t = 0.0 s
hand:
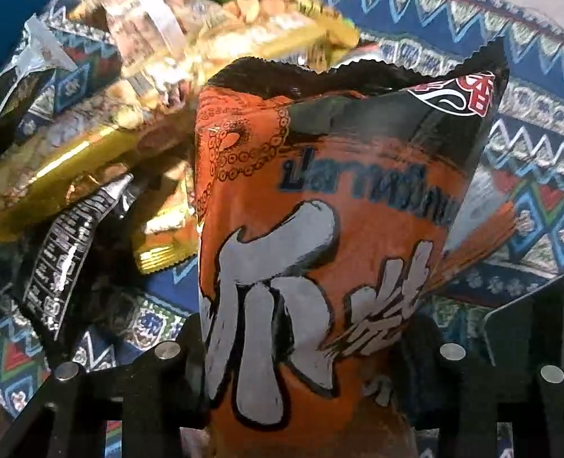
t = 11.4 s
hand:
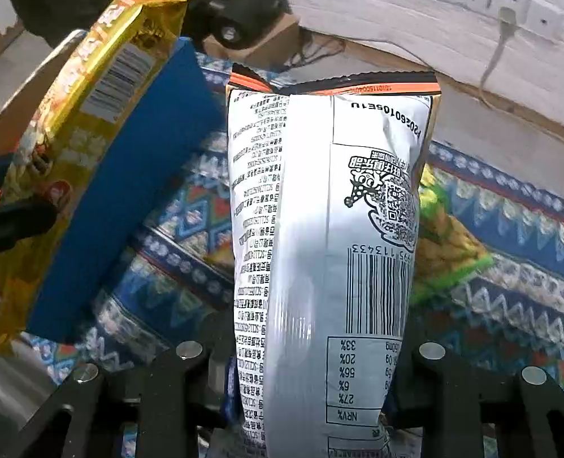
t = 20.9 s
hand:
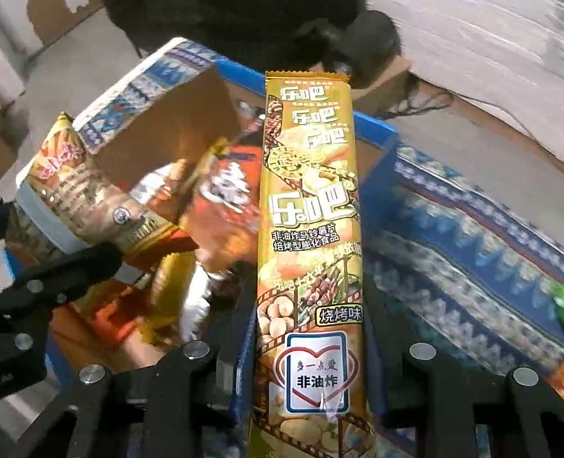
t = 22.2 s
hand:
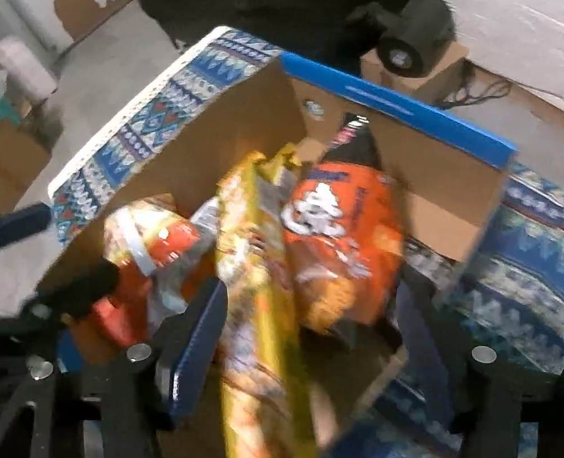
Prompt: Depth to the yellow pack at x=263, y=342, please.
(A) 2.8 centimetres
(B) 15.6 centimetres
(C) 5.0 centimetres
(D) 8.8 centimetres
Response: B

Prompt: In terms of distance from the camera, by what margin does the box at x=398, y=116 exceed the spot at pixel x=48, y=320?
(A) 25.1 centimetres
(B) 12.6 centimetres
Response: B

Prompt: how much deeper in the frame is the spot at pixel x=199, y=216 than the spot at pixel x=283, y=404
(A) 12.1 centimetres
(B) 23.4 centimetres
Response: A

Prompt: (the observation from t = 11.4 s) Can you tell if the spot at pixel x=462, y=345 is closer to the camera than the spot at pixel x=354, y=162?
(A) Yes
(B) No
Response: B

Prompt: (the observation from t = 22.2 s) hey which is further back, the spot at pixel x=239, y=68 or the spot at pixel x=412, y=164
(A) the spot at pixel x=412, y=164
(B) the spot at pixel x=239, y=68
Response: B

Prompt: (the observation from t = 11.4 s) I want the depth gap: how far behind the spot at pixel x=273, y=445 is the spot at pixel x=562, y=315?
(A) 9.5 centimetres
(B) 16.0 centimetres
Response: B

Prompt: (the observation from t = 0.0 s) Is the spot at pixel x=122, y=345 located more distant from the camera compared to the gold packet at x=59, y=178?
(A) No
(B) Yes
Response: B

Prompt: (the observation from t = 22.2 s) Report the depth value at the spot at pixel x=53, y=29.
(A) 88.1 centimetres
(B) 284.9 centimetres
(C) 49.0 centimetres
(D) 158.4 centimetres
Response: D

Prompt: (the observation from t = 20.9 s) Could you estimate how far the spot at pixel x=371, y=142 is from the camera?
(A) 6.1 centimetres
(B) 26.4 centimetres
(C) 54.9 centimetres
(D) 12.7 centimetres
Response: B

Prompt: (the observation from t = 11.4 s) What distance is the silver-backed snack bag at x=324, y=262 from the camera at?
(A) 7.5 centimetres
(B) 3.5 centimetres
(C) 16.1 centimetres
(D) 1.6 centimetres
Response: A

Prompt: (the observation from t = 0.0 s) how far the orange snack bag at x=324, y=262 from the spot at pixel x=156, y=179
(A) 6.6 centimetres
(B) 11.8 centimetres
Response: B

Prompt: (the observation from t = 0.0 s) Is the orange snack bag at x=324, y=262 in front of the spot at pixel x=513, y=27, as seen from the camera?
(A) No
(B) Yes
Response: B

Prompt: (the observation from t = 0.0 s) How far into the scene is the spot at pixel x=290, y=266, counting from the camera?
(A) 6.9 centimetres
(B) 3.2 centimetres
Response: A

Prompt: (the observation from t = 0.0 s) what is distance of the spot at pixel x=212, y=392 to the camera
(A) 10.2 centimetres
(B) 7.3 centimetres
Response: B

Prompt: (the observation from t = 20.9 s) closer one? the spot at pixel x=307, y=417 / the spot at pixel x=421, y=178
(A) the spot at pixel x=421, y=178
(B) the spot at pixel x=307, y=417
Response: B

